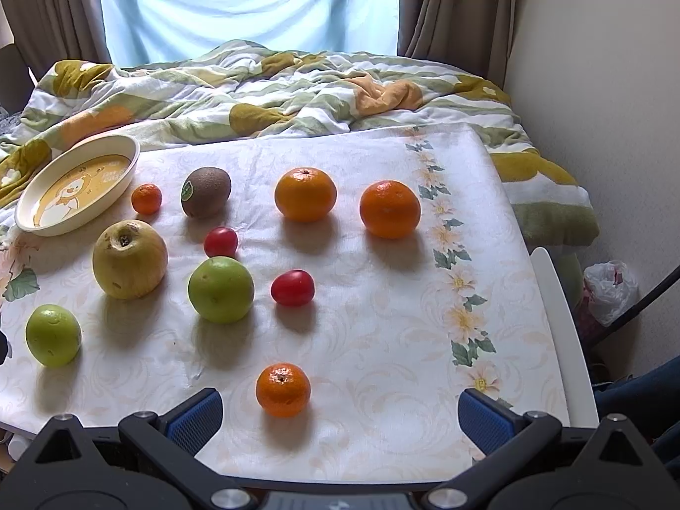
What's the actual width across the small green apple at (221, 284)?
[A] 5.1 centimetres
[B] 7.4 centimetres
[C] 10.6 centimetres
A

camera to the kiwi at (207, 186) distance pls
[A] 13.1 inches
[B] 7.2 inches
A

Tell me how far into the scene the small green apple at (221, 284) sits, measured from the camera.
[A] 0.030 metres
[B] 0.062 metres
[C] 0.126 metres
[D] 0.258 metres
D

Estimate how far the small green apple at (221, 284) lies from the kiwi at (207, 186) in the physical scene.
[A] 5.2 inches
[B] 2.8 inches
A

